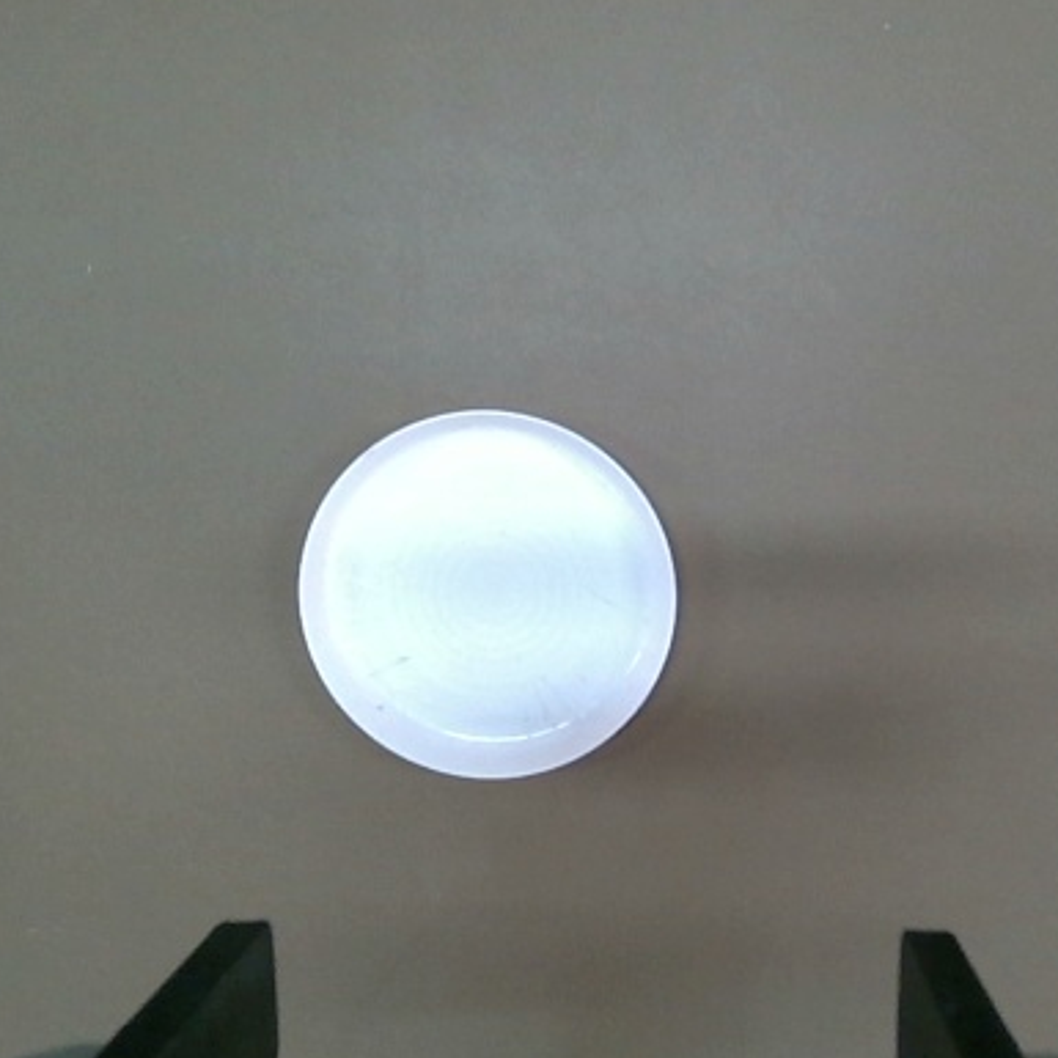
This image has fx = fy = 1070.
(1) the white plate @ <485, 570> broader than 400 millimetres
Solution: no
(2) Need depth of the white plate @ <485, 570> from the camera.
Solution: Approximately 21.2 inches.
